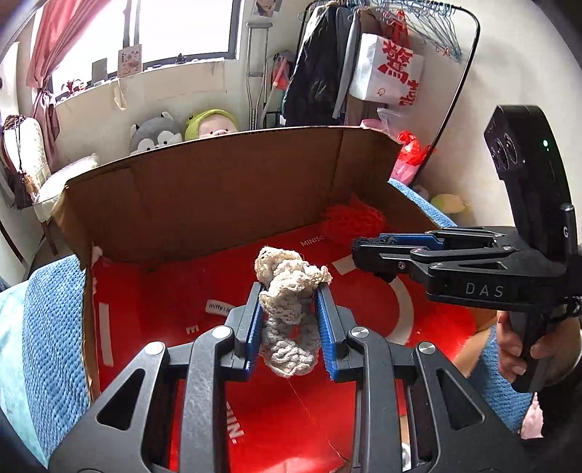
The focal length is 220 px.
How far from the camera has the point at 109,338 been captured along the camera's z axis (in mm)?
122

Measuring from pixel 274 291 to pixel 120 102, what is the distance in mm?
1747

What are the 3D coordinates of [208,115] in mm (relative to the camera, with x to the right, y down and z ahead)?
(-565, -823, 1357)

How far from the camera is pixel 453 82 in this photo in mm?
631

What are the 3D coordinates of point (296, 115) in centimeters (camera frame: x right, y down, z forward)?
(3.8, -57.0, 99.1)

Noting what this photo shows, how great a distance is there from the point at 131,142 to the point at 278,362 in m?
1.672

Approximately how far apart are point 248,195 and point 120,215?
129 mm

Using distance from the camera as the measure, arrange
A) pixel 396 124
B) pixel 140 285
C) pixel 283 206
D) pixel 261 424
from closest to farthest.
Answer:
pixel 261 424 → pixel 140 285 → pixel 283 206 → pixel 396 124

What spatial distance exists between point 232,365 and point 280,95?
70.97 inches

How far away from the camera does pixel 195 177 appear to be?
0.585 ft

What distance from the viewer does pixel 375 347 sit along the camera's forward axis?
0.217 ft

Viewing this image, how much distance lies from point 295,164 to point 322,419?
239 millimetres

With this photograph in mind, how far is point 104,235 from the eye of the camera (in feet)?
0.524

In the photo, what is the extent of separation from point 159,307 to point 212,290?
0.059 m

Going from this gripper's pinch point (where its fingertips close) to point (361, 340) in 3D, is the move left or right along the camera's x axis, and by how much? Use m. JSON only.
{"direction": "right", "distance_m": 0.026}

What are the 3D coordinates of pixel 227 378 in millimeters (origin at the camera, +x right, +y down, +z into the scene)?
(-21, 50, 63)

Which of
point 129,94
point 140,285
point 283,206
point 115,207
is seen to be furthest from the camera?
point 129,94

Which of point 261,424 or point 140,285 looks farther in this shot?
point 140,285

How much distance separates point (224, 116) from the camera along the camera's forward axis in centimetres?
141.9

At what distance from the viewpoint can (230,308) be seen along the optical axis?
19.8 cm

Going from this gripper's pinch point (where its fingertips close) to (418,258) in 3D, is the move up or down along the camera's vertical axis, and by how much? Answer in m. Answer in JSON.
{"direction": "up", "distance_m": 0.019}

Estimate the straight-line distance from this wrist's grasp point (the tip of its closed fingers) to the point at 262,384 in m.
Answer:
0.098

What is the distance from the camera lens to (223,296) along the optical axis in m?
0.213

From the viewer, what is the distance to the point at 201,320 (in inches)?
7.45

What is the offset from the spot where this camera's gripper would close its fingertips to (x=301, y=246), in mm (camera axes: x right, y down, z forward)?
(15, -18, 145)

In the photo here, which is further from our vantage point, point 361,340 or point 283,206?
point 283,206

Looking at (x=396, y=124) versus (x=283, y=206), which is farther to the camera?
(x=396, y=124)
